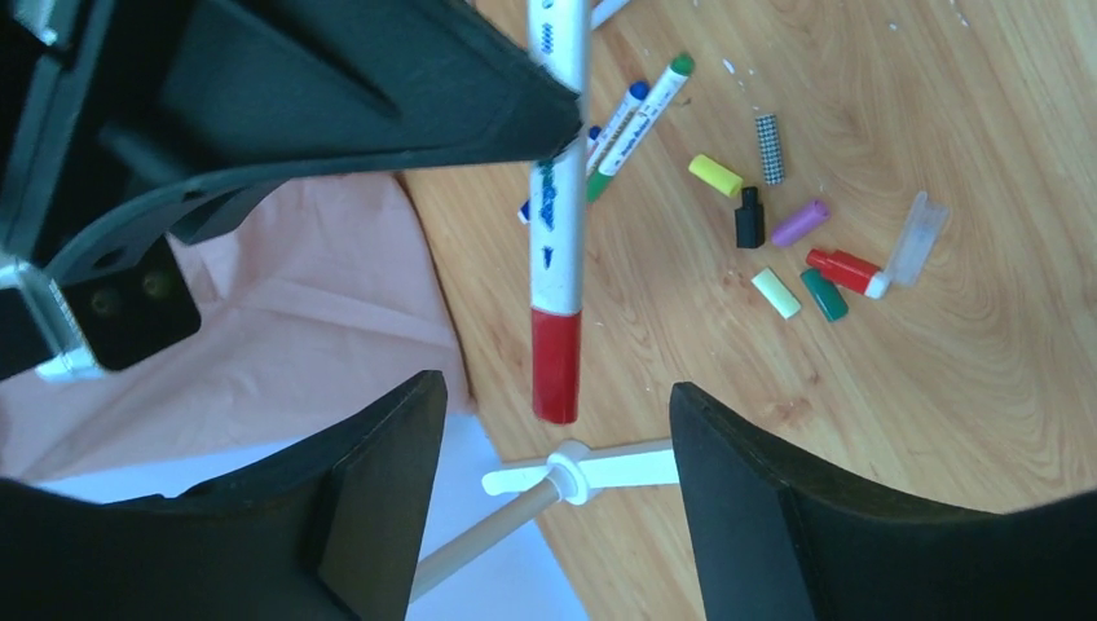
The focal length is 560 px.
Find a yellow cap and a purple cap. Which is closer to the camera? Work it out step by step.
Yellow cap: pixel (706, 168), depth ~ 32.0 cm
Purple cap: pixel (813, 214), depth ~ 28.6 cm
Compare the depths: 28.6 < 32.0
Answer: purple cap
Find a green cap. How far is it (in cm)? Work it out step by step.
Position in the image: (832, 304)
Edges: (810, 269), (840, 317)
Size in pixels = sqrt((840 - 810)**2 + (317 - 269)**2) = 57 px
Physical size ~ 3.1 cm
Depth = focal length * physical size / size in pixels = 560 * 3.1 / 57 = 30.5 cm
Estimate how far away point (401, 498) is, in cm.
11.0
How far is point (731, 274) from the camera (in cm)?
34.6
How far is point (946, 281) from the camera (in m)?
0.26
